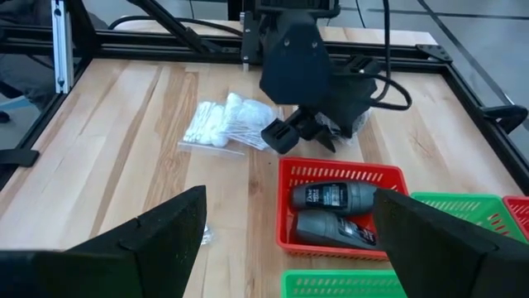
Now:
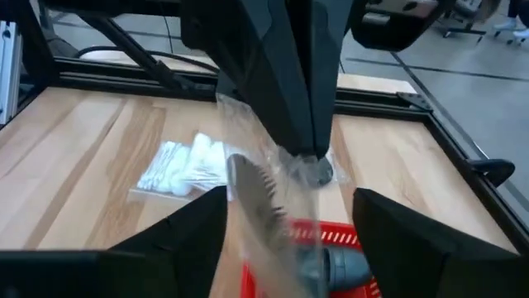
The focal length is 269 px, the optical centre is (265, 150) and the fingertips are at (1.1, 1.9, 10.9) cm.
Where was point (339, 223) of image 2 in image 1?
[355, 163]
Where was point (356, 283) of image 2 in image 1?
[367, 209]
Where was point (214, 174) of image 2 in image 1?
[246, 127]
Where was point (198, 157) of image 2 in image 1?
[232, 113]
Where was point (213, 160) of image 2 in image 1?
[245, 115]
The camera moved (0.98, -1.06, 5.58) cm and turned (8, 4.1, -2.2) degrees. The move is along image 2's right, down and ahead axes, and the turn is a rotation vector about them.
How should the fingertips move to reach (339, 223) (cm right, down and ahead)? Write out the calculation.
Match in image 1: (355, 163)
Lens distortion: small, but the point shifts too little to triangulate reliably
Estimated depth ≈ 28.3 cm
Right of the camera = (x − centre x) × depth ÷ focal length = (339 − 265) × 28.3 ÷ 269 = 7.8 cm
Down from the camera = (y − centre y) × depth ÷ focal length = (223 − 150) × 28.3 ÷ 269 = 7.7 cm
From the fingertips = (right, down, depth) − fingertips = (7.8, 7.7, 28.3) − (1.1, 1.9, 10.9) = (6.7, 5.8, 17.4) cm
Is that point where the fingertips would close? no
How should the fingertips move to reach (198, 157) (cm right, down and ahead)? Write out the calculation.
Match in image 1: (232, 113)
Lens distortion: small
Without the rotation = (232, 113) rotated by (-8, -4.1, 2.2) degrees = (213, 149)
Shift in x = 213 − 198 = 15 px
Pixels from centre = 213 − 265 = -52 px
Depth = (focal length × move right − pixels from centre × move ahead) ÷ shift = (269 × 0.98 − (-52) × 5.58) ÷ 15 = (263.62 − (-290.16)) ÷ 15 = 553.78 ÷ 15 = 36.9 cm
Right of the camera = (x − centre x) × depth ÷ focal length = (198 − 265) × 36.9 ÷ 269 = -9.2 cm
Down from the camera = (y − centre y) × depth ÷ focal length = (157 − 150) × 36.9 ÷ 269 = 1.0 cm
From the fingertips = (right, down, depth) − fingertips = (-9.2, 1.0, 36.9) − (1.1, 1.9, 10.9) = (-10.3, -0.9, 26.0) cm
Is that point where the fingertips would close? no
